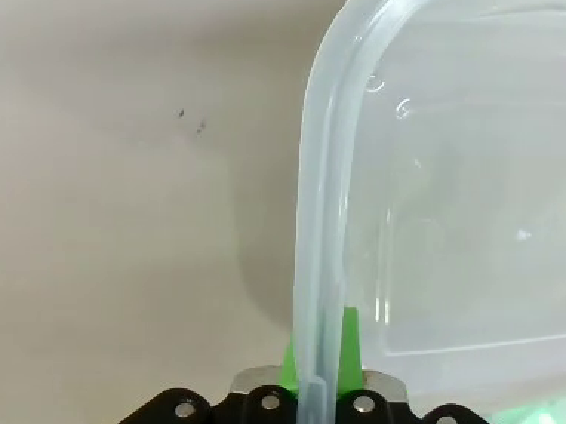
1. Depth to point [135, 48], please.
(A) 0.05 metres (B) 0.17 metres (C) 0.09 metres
(B)
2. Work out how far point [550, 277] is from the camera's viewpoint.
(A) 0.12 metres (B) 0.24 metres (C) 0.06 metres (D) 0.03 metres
(B)
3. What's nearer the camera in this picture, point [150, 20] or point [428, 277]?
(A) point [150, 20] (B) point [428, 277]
(A)
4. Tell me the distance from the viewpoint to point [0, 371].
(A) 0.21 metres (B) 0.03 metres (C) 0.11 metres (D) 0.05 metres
(A)
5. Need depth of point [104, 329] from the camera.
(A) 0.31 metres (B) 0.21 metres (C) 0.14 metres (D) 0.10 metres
(B)
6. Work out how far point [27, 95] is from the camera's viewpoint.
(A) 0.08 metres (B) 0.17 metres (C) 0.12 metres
(B)
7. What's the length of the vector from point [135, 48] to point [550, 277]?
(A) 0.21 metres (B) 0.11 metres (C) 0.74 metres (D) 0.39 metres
(A)
